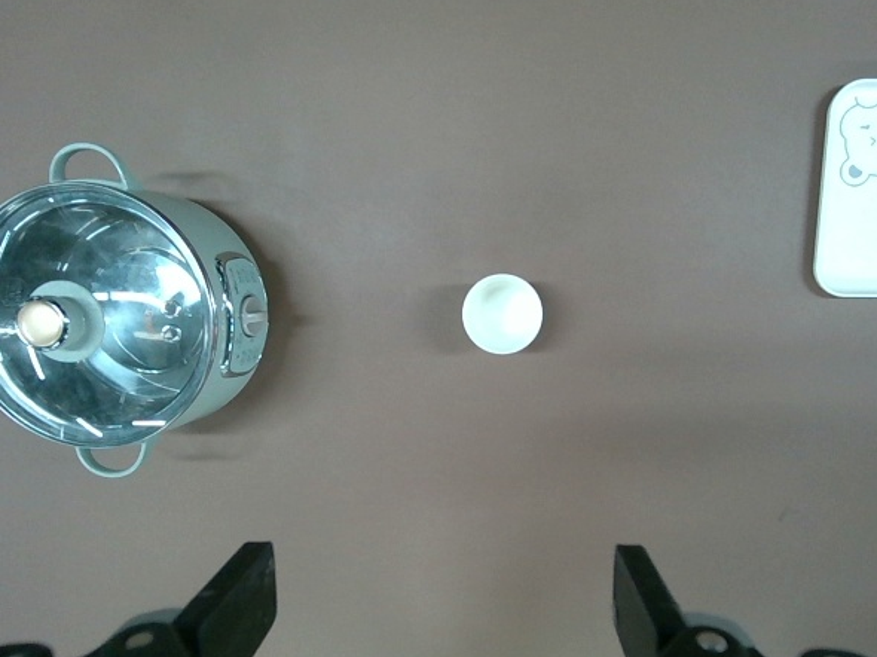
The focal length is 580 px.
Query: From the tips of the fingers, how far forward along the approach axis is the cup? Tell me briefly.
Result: Roughly 41.1 cm.
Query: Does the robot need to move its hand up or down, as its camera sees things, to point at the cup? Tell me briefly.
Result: Move the hand up.
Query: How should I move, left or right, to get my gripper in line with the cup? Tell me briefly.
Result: Right, that's it.
